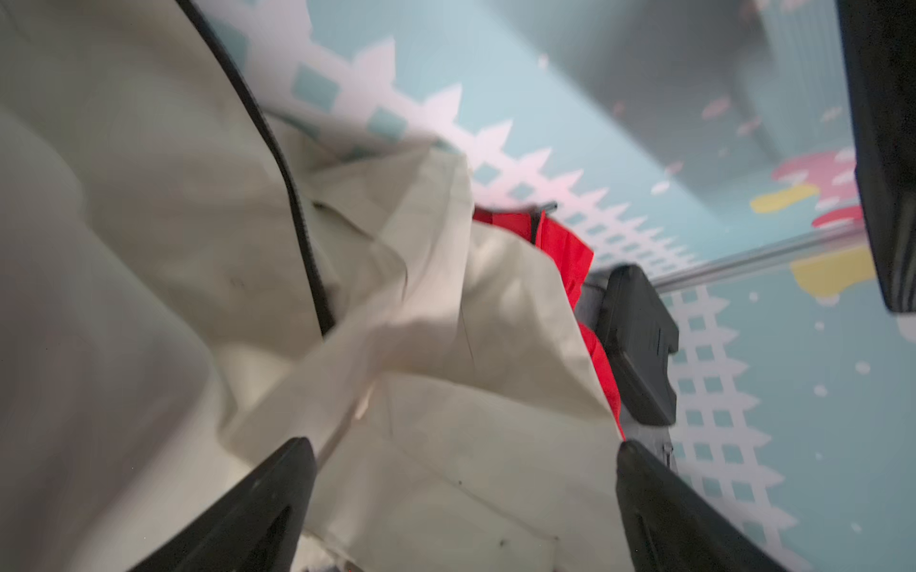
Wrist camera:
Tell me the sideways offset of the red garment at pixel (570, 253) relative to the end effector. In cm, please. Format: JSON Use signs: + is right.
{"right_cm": 14.8}
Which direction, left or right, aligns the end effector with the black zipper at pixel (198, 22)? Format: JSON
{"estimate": "left"}
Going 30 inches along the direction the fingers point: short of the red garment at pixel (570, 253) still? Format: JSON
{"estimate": false}
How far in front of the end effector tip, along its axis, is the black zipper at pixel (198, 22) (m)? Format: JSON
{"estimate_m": 0.134}
